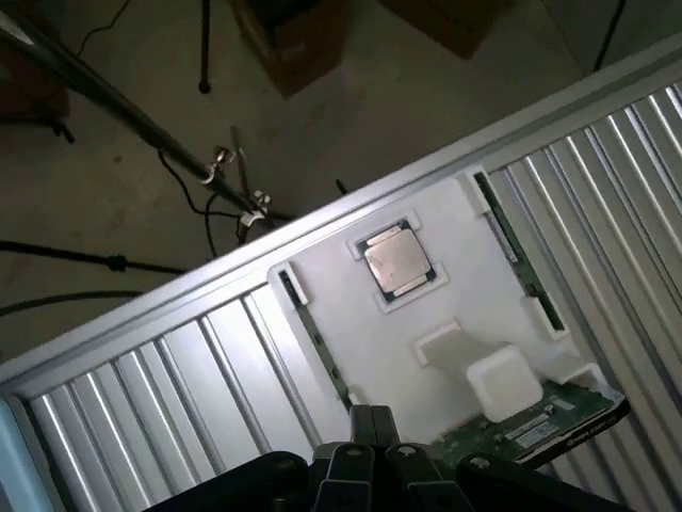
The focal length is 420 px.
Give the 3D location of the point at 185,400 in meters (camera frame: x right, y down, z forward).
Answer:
(-0.125, 0.113, 0.339)

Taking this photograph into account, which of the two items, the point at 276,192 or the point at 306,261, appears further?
the point at 276,192

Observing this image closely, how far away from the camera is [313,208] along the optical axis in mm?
1192

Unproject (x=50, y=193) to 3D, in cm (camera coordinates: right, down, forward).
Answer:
(-84.9, -19.7, 121.6)

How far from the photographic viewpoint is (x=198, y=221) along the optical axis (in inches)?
47.12

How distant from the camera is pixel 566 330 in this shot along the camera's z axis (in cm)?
31.1

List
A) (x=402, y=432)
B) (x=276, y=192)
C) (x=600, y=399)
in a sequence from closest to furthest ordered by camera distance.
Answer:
(x=600, y=399)
(x=402, y=432)
(x=276, y=192)

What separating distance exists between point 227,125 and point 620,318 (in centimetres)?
113.6

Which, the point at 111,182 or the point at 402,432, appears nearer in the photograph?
the point at 402,432

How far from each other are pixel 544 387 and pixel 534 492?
0.26 metres

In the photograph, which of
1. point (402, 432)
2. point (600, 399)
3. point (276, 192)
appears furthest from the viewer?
point (276, 192)

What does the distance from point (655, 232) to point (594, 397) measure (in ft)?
0.55

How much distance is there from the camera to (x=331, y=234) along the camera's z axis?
1.134ft

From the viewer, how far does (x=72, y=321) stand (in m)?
1.17

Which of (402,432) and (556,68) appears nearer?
(402,432)

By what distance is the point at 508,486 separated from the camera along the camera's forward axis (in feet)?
0.30

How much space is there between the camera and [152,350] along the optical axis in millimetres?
341

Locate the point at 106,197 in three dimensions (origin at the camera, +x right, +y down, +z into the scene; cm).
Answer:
(-68.2, -18.4, 121.2)

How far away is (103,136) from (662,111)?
4.375 ft

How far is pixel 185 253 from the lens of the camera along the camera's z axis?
1.19 meters

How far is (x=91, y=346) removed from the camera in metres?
0.34

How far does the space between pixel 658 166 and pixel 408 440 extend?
310mm

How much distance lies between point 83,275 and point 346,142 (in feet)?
2.77
